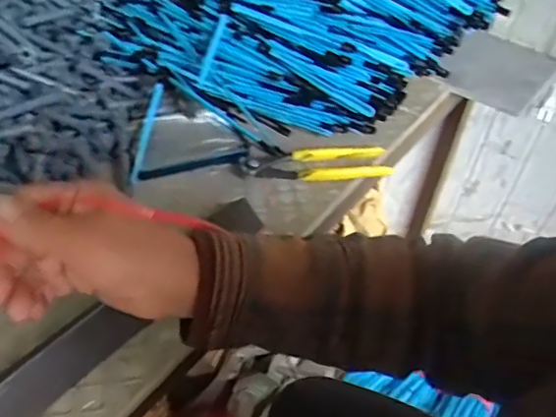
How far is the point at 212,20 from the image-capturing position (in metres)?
0.68

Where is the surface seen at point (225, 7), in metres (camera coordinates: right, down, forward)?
(-0.066, -0.250, 0.678)

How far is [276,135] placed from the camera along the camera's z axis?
2.121ft

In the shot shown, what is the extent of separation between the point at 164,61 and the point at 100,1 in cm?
13.8

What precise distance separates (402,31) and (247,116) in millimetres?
212

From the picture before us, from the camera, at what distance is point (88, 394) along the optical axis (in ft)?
1.33

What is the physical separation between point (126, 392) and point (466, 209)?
2.654 feet

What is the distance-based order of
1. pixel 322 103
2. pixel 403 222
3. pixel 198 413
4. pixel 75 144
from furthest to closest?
1. pixel 403 222
2. pixel 198 413
3. pixel 322 103
4. pixel 75 144

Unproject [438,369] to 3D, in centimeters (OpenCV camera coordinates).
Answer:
(10.2, 10.2, 34.5)

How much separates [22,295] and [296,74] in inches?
16.35

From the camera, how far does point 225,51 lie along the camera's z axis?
649mm

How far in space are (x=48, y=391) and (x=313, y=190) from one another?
0.44 metres

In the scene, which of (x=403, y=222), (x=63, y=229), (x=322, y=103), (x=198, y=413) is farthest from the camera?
(x=403, y=222)

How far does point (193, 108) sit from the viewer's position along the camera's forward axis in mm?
654

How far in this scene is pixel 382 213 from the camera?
110.1cm

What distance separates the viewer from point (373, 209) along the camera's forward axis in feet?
3.56

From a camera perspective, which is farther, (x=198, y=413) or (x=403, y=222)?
(x=403, y=222)

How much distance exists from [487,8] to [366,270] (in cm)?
46.4

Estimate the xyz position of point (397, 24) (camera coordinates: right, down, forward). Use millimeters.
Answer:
(143, -221, 651)

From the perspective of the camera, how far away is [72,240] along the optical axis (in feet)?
0.95

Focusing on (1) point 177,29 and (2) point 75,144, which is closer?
(2) point 75,144

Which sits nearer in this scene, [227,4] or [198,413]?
[227,4]

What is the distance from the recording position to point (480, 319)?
337 mm
